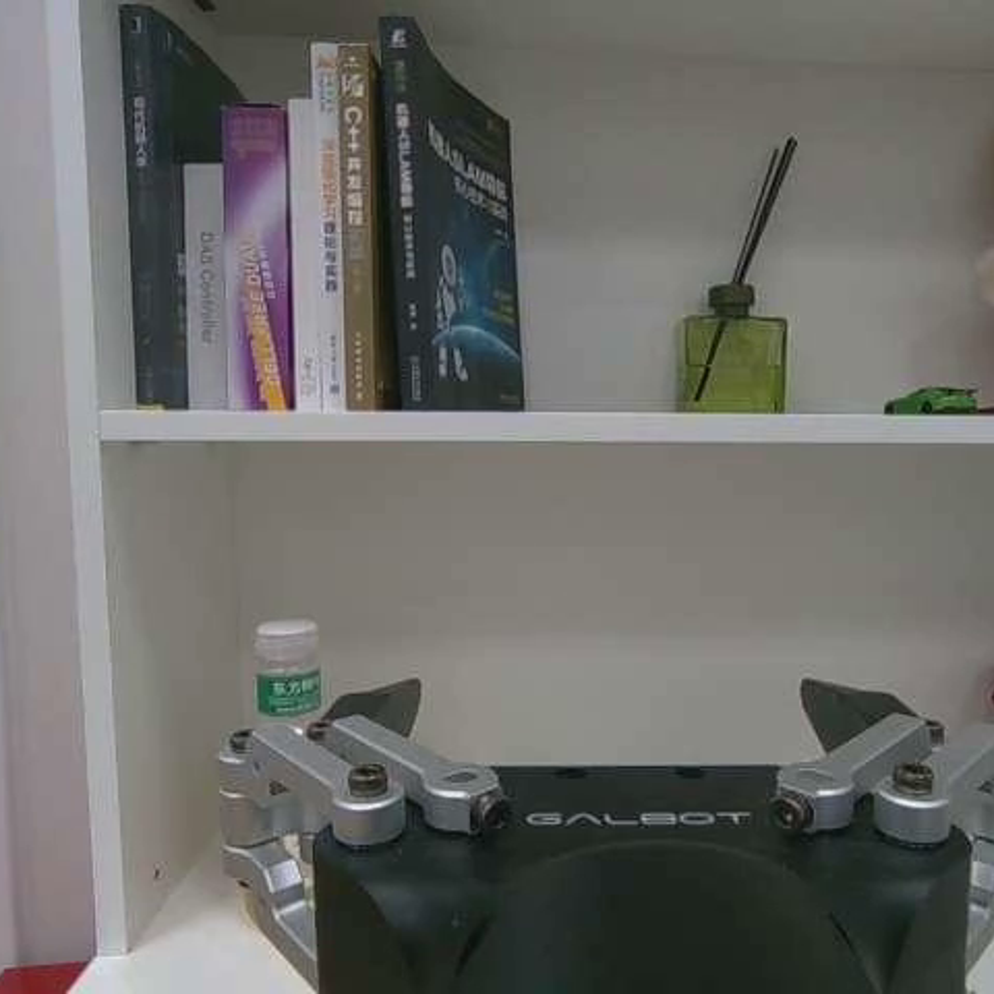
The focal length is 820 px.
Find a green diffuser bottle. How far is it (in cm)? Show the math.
Location: (729, 351)
Endpoints: (680, 348), (787, 348)
Size in pixels = 787 - 680 = 107 px
Actual size ≈ 9.5 cm
Depth = focal length · actual size / size in pixels = 820 · 9.5 / 107 = 72.8 cm
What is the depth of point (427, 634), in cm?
75.6
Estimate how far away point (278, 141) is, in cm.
54.1
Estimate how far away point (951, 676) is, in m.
0.804
